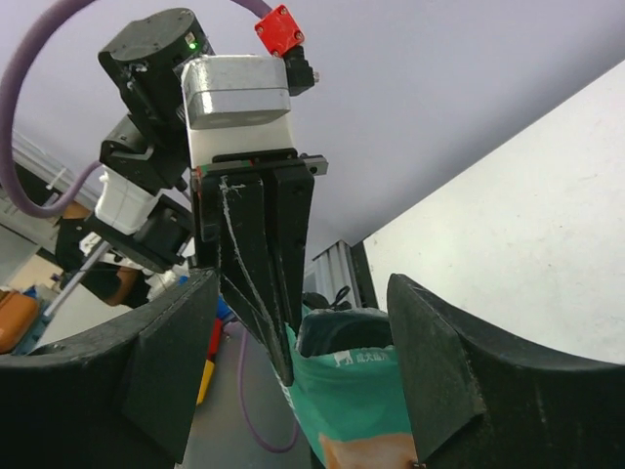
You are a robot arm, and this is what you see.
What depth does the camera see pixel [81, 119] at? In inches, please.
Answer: Its depth is about 28.5 inches.
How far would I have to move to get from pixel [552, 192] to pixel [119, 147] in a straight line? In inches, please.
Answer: About 23.4 inches.
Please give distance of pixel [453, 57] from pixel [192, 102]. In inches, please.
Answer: approx 25.8 inches
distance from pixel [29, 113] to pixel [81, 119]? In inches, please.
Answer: It's about 3.7 inches.
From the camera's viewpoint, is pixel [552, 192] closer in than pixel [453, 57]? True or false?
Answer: true
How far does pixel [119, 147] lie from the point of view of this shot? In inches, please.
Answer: It's roughly 11.9 inches from the lens.
